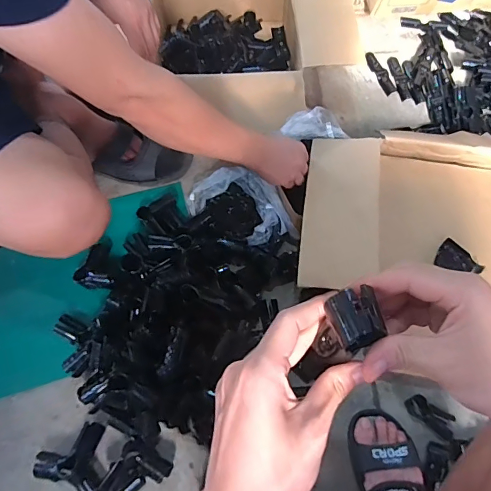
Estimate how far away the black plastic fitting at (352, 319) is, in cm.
28.0
